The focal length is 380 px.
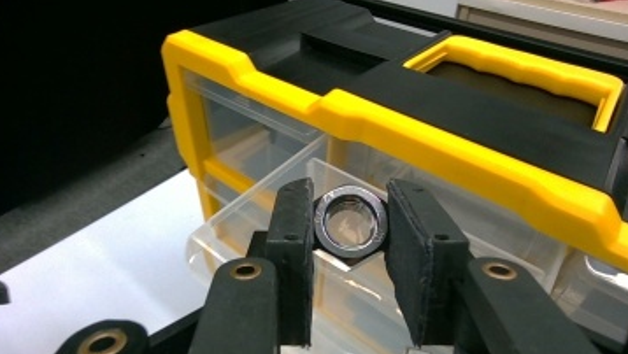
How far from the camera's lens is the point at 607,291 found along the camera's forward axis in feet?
0.488

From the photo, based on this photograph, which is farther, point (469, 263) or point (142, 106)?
point (142, 106)

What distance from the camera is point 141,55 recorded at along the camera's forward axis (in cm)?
142.5

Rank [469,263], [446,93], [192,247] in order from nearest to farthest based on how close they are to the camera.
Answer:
[469,263]
[192,247]
[446,93]

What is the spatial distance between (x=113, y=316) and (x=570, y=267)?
451mm

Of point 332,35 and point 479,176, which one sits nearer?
point 479,176

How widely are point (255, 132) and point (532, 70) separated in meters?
0.181

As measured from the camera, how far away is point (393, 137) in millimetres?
175

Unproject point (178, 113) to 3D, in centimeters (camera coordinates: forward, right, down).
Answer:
(28.4, -10.0, -4.7)

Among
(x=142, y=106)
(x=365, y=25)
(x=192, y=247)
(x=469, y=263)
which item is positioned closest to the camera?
(x=469, y=263)

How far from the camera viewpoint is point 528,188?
0.476 ft

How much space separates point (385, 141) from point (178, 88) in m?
0.161

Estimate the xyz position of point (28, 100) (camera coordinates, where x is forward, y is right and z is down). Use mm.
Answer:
(1166, -866, -232)

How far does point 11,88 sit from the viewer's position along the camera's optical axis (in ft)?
3.657

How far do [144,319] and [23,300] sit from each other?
150 mm

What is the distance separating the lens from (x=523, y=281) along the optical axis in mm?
66

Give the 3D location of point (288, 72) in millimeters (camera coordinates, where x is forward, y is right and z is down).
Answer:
(228, -15, -62)

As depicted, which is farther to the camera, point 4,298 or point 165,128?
point 165,128

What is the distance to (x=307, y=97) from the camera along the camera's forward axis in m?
0.206

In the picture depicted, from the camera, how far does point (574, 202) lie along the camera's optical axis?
5.36 inches

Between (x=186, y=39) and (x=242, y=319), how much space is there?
22.7 cm

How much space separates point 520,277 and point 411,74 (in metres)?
0.165

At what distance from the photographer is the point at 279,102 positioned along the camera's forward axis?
20.8cm
